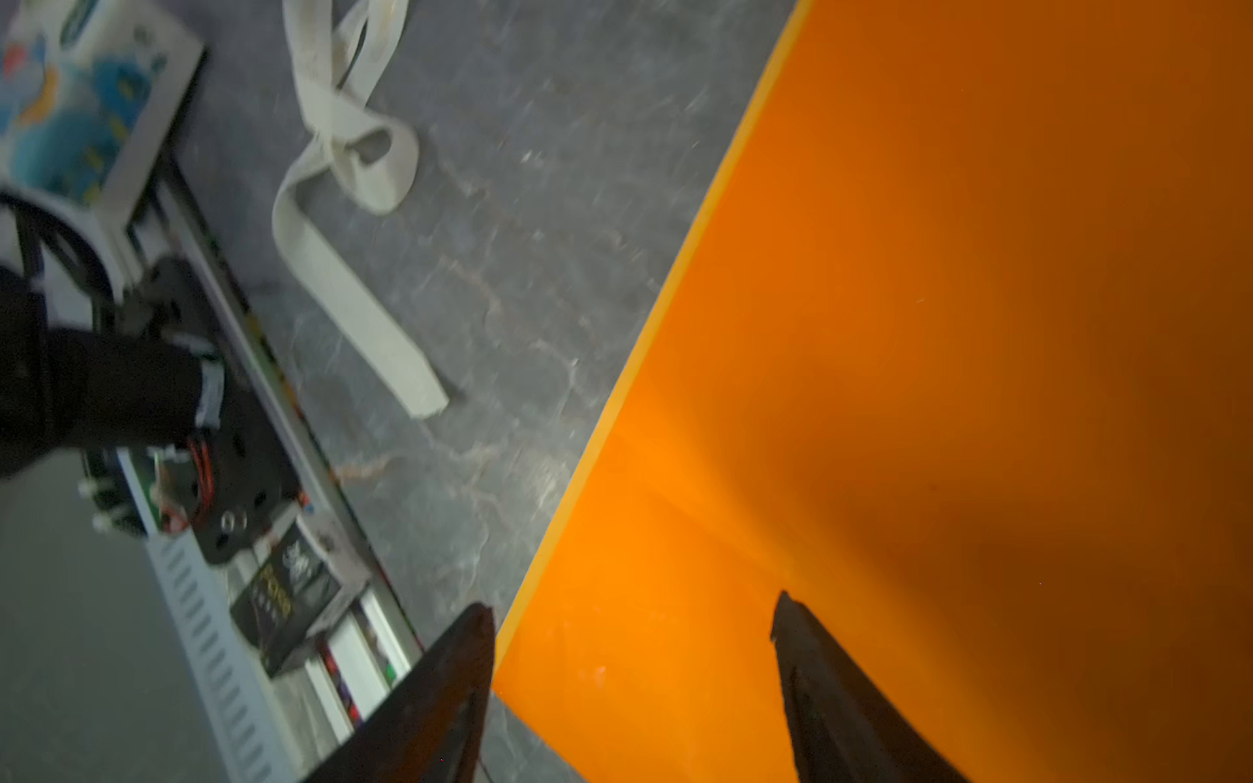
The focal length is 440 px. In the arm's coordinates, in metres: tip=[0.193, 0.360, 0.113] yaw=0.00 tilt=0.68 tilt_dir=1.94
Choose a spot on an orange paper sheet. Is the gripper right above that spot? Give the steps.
Orange paper sheet: pixel (928, 425)
Spot straight below the gripper: (693, 538)
Offset right in the picture: about 0.093 m
Offset up in the picture: about 0.043 m
Picture right, in the arm's axes = (cos(yaw), sin(yaw)) = (cos(0.00), sin(0.00)) = (1.000, 0.000)
Picture up, in the arm's axes = (-sin(yaw), cos(yaw)) = (0.000, 1.000)
Move = offset right * picture right + offset up * picture up = 0.093 * (1.000, 0.000) + 0.043 * (0.000, 1.000) = (0.093, 0.043) m
Goal = tip + move = (0.193, 0.360) + (0.093, 0.043) = (0.286, 0.403) m
Length of the move = sqrt(0.093^2 + 0.043^2) = 0.102 m
Lined up (within 0.02 m)? 0.102 >= 0.02, so no
